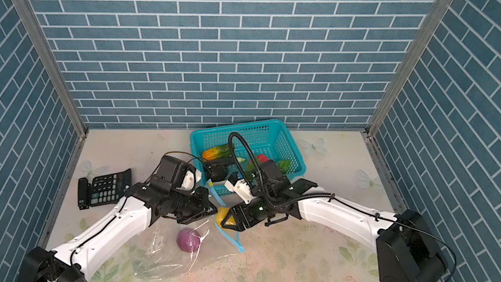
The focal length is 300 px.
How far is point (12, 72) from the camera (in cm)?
85.2
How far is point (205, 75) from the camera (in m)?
1.07
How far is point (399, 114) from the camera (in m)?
1.11
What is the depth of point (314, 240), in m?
0.94
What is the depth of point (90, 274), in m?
0.47
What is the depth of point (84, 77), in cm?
107.8
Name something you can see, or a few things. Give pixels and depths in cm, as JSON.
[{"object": "black desk calculator", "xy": [100, 184], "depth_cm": 104.8}]
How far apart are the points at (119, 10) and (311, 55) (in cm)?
61.9
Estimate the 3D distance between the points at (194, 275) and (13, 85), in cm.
73.9
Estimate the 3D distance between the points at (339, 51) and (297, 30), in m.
0.17
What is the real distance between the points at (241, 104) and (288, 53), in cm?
26.0
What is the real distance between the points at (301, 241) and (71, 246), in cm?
68.8
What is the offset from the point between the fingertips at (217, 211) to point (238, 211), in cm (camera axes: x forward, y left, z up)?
-5.2, -5.3, 0.9
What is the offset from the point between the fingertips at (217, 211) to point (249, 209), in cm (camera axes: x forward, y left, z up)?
-4.7, -8.2, 1.2
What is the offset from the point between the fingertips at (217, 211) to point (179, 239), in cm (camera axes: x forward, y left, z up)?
5.0, 10.6, -8.9
